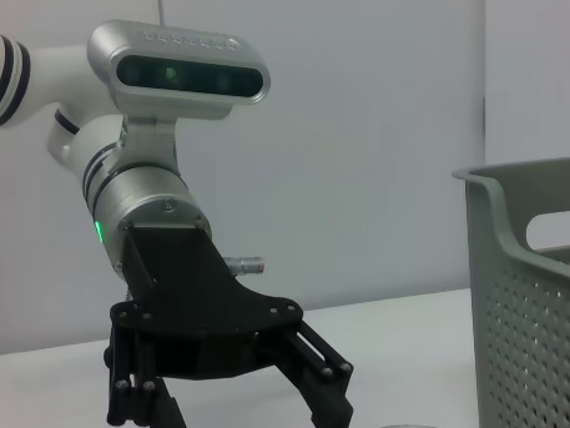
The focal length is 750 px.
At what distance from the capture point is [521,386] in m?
0.435

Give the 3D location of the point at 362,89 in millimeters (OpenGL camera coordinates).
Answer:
(89, 144, -872)

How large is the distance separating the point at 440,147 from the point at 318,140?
5.98 inches

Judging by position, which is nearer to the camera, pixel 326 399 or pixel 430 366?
pixel 326 399

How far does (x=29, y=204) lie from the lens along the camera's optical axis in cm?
81.3

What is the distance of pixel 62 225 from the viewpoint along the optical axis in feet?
2.706

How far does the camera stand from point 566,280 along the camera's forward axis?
1.215ft

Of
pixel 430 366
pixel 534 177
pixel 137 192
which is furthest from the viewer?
pixel 430 366

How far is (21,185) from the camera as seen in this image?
807 millimetres

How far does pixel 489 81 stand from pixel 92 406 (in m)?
0.568

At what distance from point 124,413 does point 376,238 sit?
602mm

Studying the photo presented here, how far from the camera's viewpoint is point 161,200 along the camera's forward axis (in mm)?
443

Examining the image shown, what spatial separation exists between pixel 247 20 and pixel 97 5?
15.9cm

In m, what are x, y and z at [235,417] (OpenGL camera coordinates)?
(-0.040, -0.165, -0.612)

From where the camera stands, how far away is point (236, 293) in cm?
38.9

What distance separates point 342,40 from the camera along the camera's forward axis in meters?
0.855

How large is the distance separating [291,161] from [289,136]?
1.14 inches

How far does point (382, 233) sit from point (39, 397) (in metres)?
0.435

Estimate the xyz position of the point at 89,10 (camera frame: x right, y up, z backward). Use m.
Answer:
(-0.204, 0.212, -0.788)

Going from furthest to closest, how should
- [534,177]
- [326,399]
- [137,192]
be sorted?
[534,177], [137,192], [326,399]

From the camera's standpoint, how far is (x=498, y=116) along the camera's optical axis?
0.883 metres

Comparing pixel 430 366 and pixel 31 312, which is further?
pixel 31 312

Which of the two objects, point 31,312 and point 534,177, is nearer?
point 534,177
